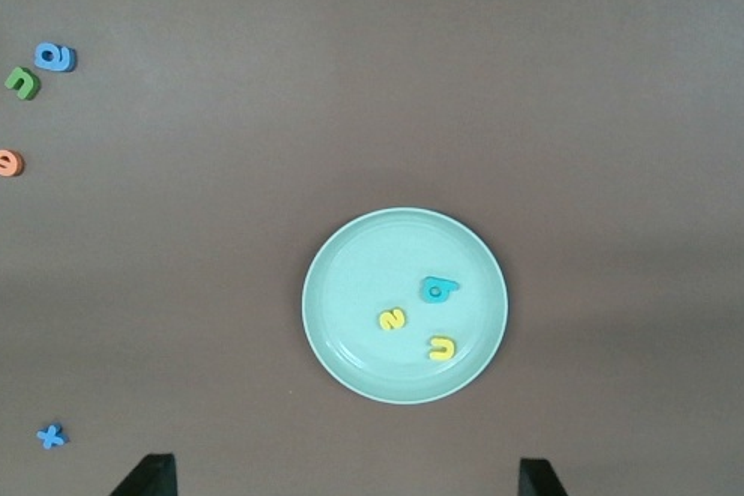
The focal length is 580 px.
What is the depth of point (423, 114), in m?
0.545
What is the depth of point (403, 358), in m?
0.595
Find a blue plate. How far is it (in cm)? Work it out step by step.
Pixel: (412, 260)
Endpoints: (302, 305), (507, 305)
Span in the image = 507 - 302 = 205 px
Physical span ~ 19.8 cm
Distance = focal length * physical span / span in the image = 580 * 19.8 / 205 = 56.0 cm
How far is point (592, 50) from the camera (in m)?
0.525
